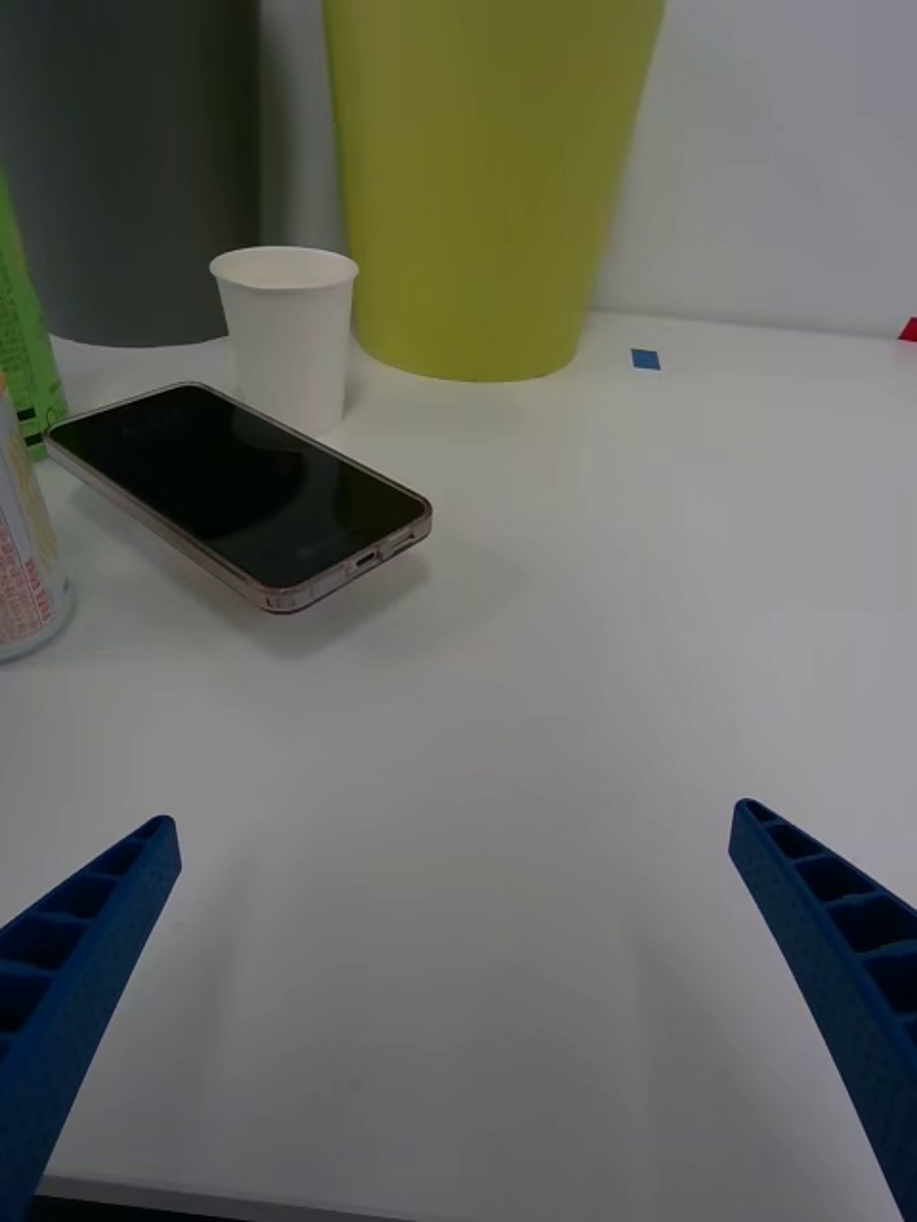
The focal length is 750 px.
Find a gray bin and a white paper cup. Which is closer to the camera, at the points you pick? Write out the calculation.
Gray bin: pixel (136, 165), depth ≈ 42.4 cm
White paper cup: pixel (287, 327), depth ≈ 35.9 cm
Depths: 35.9 < 42.4
Closer: white paper cup
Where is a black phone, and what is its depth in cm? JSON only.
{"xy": [237, 491], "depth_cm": 28.6}
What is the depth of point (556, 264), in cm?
44.7
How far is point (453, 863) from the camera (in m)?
0.213
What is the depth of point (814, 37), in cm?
49.4
